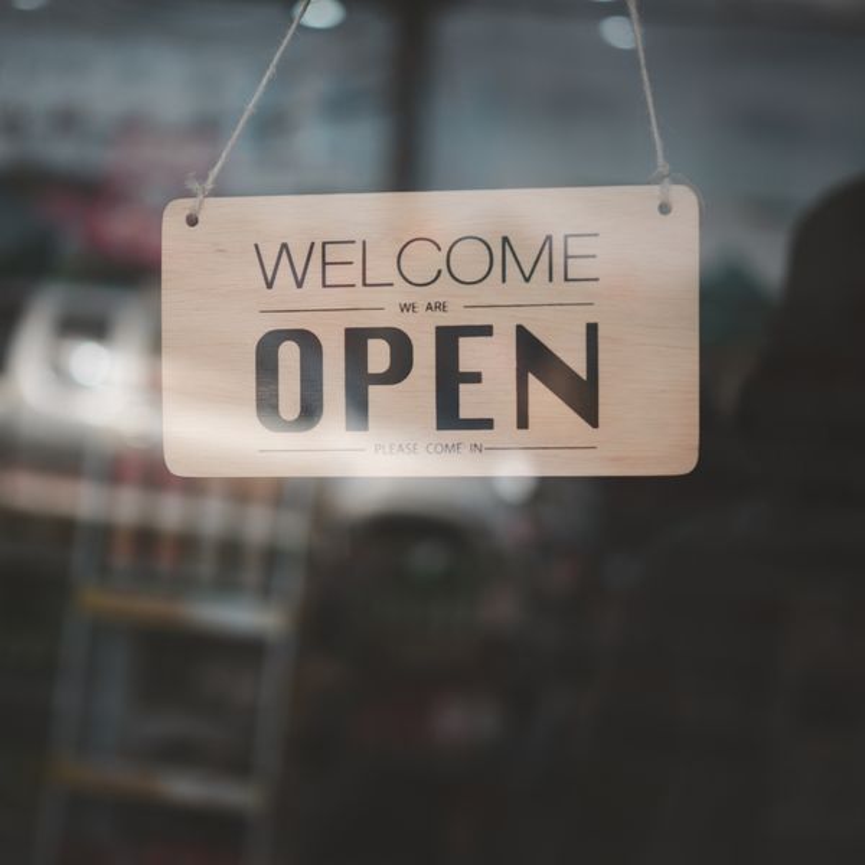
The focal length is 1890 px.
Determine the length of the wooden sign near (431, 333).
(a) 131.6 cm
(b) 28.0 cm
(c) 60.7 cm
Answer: (b) 28.0 cm
